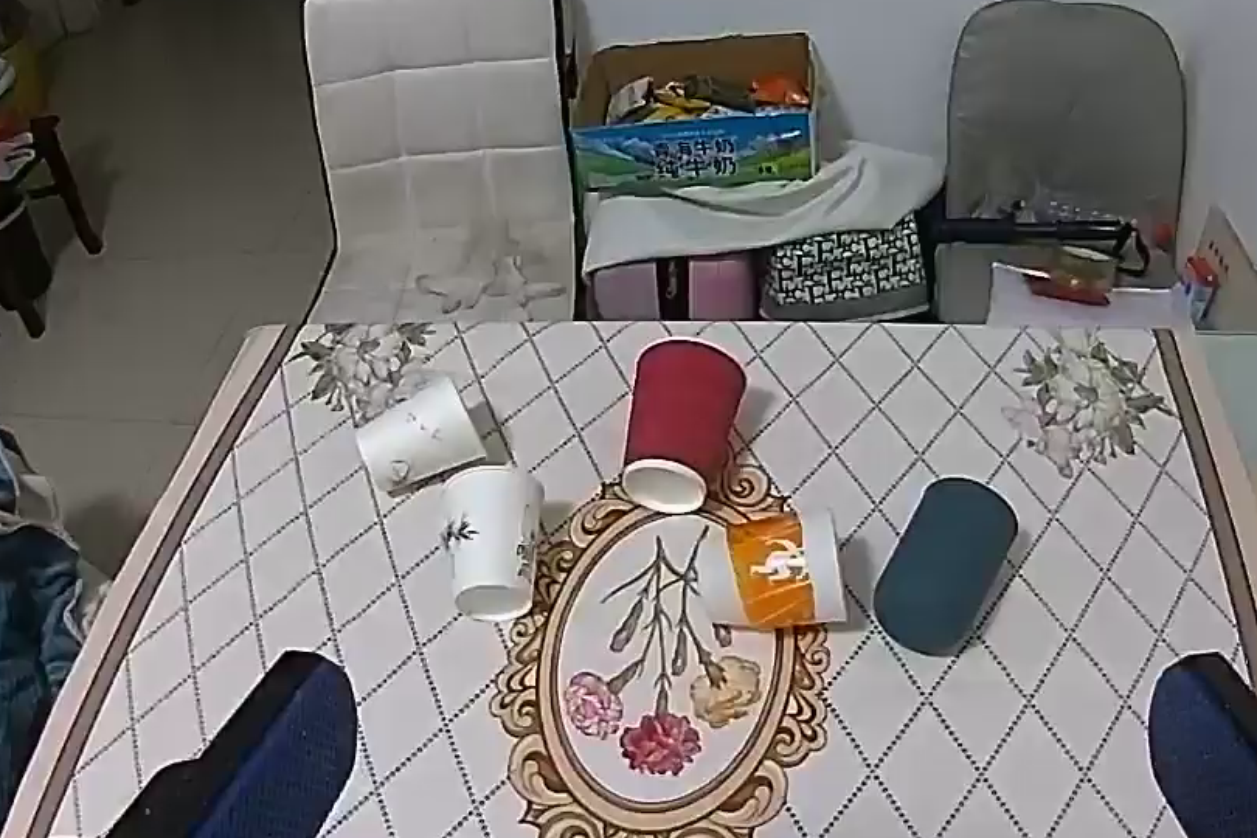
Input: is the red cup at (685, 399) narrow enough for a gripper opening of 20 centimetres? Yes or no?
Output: yes
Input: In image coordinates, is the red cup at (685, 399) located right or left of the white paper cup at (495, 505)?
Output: right
